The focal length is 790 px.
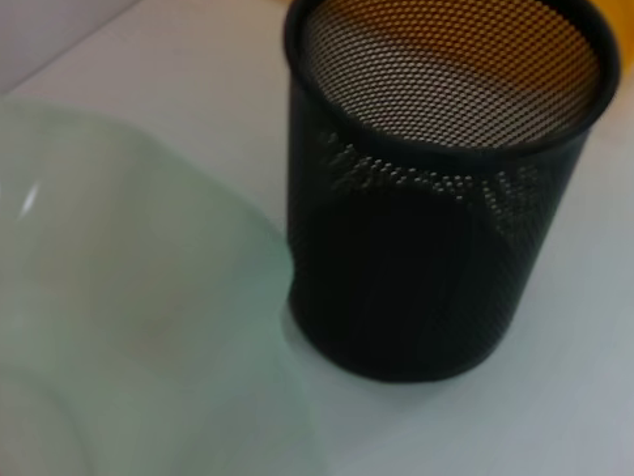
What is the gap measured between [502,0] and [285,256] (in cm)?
9.4

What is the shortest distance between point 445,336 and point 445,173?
0.071 meters

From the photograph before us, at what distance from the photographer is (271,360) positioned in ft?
0.733

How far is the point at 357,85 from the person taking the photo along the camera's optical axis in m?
0.244

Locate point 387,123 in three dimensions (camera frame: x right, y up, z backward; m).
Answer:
(0.023, 0.037, -0.258)

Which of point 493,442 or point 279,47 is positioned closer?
point 493,442

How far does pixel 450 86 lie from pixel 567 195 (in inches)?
3.36

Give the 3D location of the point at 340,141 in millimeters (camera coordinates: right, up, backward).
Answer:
(5, 22, -183)

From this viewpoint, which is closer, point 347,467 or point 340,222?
point 340,222

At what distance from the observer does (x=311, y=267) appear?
22.8 cm

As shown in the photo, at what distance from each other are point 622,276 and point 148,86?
0.659 ft

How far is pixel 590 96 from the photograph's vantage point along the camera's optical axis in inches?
7.53

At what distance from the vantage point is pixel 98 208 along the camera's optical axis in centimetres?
24.8

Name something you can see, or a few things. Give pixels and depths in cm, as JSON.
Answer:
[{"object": "pen holder", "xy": [447, 186], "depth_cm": 18.0}]

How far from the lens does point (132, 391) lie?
240 millimetres

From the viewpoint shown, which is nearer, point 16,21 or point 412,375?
point 412,375

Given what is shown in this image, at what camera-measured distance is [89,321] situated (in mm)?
252

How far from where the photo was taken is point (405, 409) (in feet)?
0.799
